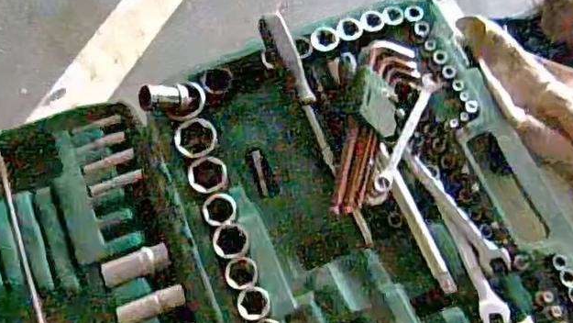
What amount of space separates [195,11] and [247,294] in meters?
1.099

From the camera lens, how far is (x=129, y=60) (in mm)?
1399

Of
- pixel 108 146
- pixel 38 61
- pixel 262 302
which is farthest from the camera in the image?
pixel 38 61

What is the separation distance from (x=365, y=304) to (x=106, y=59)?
1.101 metres

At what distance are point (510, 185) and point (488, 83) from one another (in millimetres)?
101

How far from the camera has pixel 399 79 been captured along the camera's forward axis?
541 millimetres

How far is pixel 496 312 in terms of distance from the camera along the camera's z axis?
1.588 feet

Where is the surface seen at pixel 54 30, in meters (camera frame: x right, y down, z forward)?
(-0.602, -0.339, 1.488)

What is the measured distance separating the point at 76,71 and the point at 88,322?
1.036m

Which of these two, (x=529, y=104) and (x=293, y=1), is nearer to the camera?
(x=529, y=104)

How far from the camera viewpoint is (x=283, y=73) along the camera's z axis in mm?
547

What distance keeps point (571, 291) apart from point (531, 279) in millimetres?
32

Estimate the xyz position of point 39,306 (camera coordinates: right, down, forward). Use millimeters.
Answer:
(-210, 124, 484)

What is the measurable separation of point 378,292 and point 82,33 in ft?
4.103

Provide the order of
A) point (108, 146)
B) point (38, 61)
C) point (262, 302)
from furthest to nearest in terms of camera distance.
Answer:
point (38, 61) → point (108, 146) → point (262, 302)

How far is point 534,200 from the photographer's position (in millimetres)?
520

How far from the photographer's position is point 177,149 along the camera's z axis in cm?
52.1

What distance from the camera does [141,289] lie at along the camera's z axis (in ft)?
1.615

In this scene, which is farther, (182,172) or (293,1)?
(293,1)

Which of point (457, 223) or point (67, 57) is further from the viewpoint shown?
point (67, 57)

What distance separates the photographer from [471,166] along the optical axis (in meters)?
0.531

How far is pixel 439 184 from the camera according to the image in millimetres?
527

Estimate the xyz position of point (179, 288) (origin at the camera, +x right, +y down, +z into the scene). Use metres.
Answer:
(-0.092, 0.109, 0.491)
